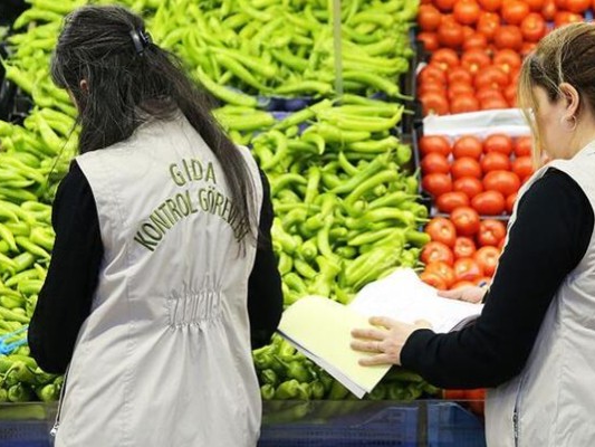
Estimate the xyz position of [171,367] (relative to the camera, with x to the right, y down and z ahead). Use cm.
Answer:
(-28, 32, 512)

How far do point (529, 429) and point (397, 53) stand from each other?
18.9 ft

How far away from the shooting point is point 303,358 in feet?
21.1

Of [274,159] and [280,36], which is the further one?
[280,36]

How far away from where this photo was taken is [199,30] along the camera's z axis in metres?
10.3

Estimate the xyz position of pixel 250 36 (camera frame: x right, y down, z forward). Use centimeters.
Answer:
(-22, -86, 1041)

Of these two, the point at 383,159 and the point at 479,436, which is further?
the point at 383,159

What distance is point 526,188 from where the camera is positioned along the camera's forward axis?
485 centimetres

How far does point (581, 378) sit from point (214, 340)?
0.90m

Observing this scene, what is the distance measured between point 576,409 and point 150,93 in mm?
1192

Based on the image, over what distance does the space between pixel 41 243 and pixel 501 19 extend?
432 centimetres

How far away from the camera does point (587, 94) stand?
191 inches

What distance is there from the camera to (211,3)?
1071cm

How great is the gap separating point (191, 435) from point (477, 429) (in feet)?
4.28

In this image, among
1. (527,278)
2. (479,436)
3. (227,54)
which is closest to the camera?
(527,278)

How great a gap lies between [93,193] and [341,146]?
421 centimetres

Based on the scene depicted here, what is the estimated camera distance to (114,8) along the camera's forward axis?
5.14 m

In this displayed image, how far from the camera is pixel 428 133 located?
1002cm

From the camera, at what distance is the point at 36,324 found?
5207 millimetres

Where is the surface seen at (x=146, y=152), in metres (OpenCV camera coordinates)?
(-0.33, -0.16, 5.02)

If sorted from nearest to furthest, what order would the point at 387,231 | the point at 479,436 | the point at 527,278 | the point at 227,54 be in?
the point at 527,278
the point at 479,436
the point at 387,231
the point at 227,54

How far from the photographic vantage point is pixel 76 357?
5174mm
